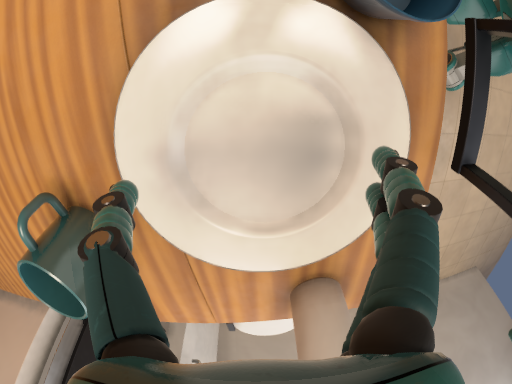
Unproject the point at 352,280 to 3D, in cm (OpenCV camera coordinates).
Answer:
(12.9, 11.9, 29.1)

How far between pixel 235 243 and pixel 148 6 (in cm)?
22.2

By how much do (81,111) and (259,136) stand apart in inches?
6.46

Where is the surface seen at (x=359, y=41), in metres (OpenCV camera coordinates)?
(0.073, -0.106, 0.136)

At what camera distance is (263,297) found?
0.302 metres

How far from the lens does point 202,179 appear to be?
0.204 metres

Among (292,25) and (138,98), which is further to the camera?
(138,98)

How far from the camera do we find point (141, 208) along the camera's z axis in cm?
20.3

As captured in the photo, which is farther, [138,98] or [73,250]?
[73,250]

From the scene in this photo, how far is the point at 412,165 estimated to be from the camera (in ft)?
0.309

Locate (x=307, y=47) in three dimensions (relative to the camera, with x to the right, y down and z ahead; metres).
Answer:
(0.035, -0.098, 0.141)

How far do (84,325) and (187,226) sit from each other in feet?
1.834

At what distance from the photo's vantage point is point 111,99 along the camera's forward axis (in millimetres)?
168

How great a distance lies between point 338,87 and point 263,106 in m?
0.058

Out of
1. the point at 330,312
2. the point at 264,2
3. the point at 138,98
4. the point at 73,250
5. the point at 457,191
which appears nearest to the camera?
the point at 264,2

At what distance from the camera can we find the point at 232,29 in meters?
0.134

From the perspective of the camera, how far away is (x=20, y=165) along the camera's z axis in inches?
7.54

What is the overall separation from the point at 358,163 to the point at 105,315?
0.646 feet

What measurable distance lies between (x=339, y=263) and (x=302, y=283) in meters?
0.052

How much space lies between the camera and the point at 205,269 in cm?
27.0

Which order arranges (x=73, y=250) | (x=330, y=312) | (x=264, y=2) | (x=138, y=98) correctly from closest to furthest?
1. (x=264, y=2)
2. (x=138, y=98)
3. (x=73, y=250)
4. (x=330, y=312)

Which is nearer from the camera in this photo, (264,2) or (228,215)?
(264,2)

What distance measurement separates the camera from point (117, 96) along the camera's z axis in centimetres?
16.7
